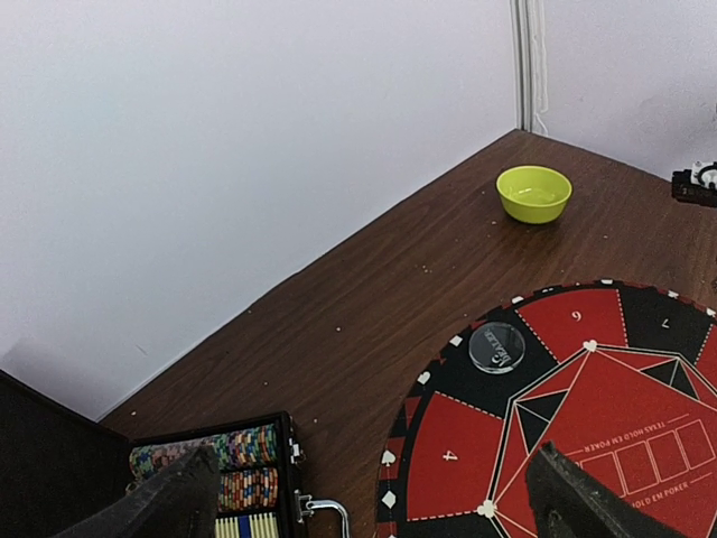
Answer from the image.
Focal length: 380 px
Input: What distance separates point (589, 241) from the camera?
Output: about 47.4 centimeters
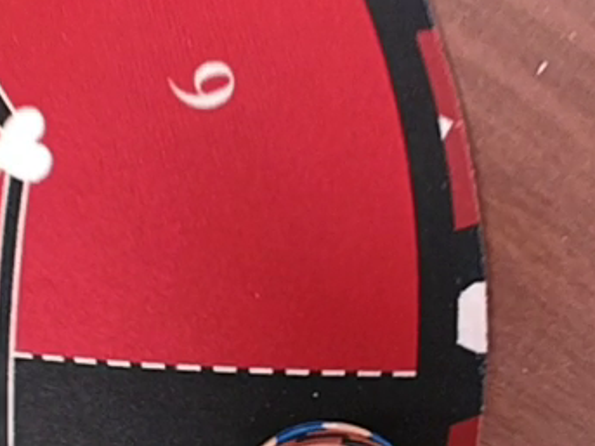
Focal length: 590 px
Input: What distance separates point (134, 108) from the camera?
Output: about 12.2 centimeters
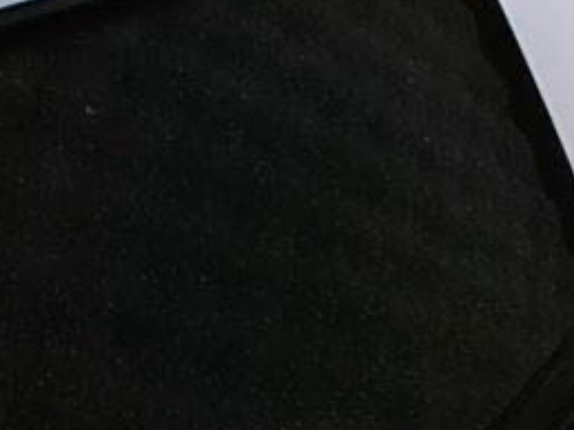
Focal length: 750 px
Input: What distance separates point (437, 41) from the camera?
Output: about 30.7 centimeters
